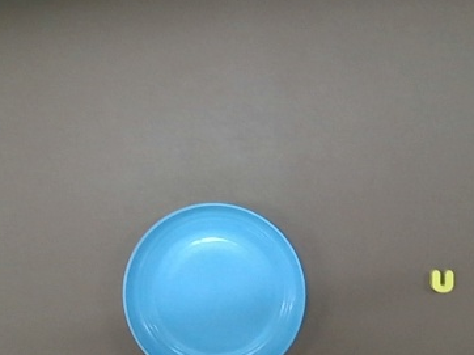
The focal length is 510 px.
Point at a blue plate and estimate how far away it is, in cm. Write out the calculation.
Position in the image: (212, 278)
Edges: (123, 294), (304, 294)
Size in pixels = 304 - 123 = 181 px
True size: about 19.8 cm
Distance from the camera = focal length * true size / size in pixels = 510 * 19.8 / 181 = 55.8 cm
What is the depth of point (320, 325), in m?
0.567
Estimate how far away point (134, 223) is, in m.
0.578
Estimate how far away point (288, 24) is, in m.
0.572
